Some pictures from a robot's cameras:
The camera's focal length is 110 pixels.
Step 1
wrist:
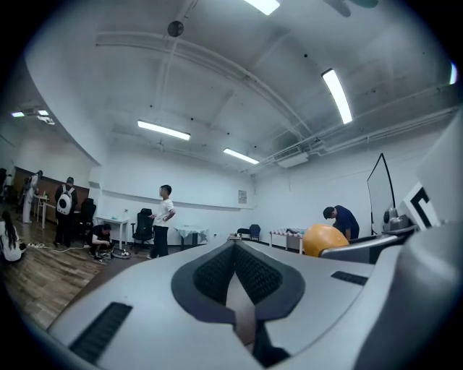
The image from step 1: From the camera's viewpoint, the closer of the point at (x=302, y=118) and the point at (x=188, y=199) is the point at (x=302, y=118).
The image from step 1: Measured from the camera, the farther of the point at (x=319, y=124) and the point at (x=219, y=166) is the point at (x=219, y=166).
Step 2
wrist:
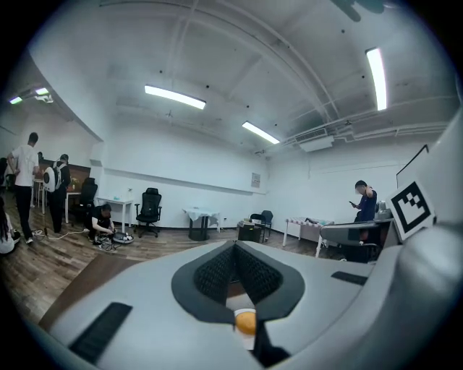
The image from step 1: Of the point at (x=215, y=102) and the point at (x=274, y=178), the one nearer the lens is the point at (x=215, y=102).
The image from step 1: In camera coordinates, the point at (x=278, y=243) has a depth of three hundred seventy-three centimetres.
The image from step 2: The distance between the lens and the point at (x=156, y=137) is two hundred eighty-five centimetres.
